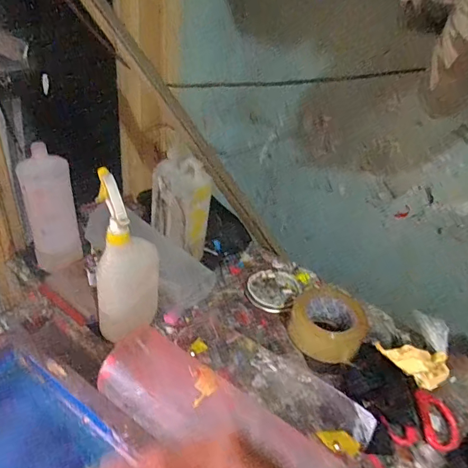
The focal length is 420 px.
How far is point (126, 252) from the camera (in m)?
0.56
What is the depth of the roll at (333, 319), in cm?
68.7
